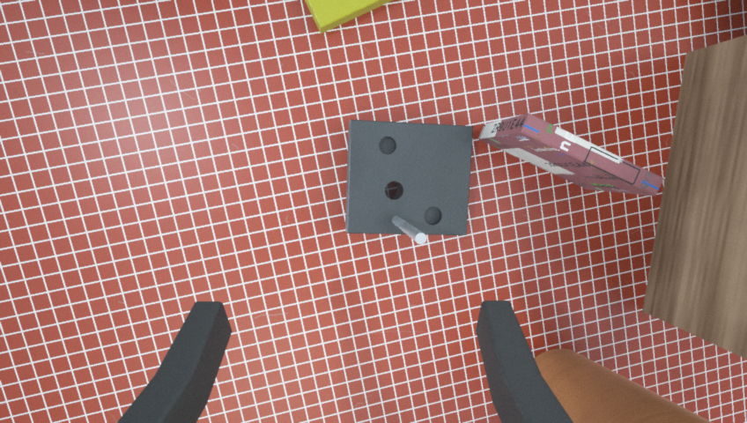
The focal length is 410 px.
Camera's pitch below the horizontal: 80°
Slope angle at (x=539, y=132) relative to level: 1°
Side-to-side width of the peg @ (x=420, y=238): 0.2 in
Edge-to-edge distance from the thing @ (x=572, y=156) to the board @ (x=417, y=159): 0.4 in
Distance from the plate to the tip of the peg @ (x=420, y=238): 2.2 in
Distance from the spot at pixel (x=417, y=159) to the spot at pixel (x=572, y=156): 2.9 in
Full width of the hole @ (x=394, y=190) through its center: 0.4 in
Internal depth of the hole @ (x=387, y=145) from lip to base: 0.2 in
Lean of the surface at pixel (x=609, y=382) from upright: 7°
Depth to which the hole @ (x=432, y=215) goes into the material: 0.2 in
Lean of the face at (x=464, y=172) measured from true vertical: 89°
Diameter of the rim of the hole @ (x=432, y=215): 0.4 in
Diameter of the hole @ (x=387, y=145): 0.4 in
